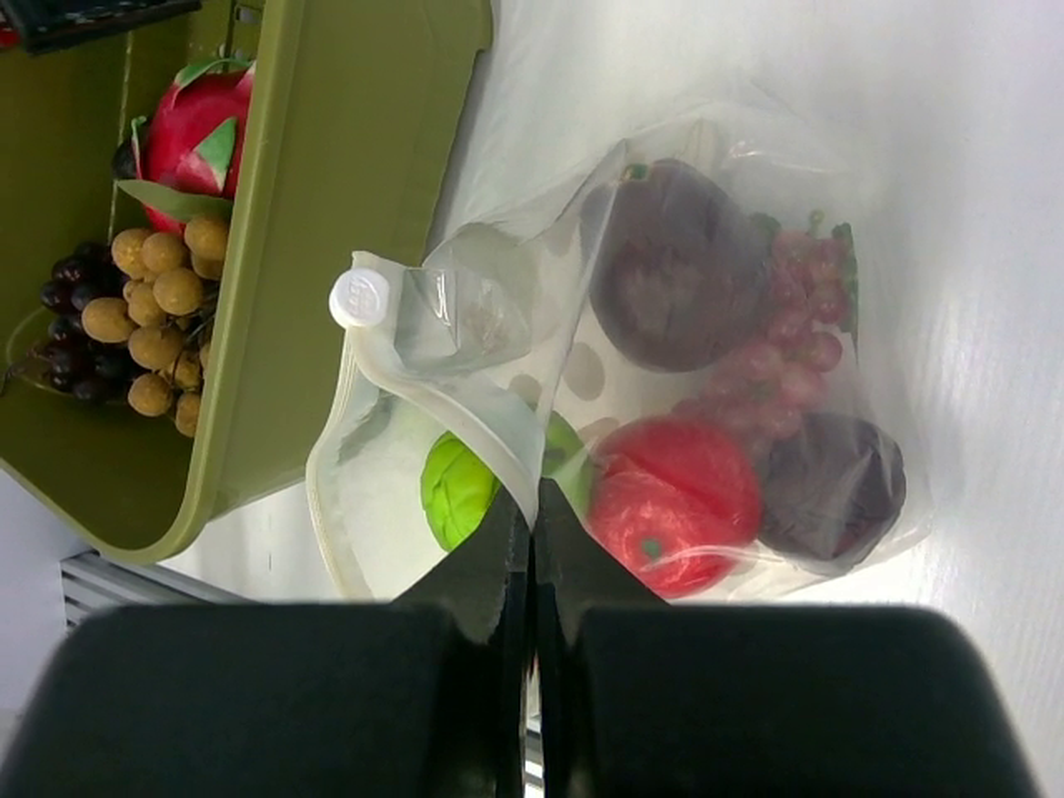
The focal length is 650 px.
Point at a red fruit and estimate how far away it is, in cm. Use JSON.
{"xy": [677, 491], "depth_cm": 24.9}
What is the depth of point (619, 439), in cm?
26.2
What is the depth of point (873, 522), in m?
0.277
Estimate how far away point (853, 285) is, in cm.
30.1
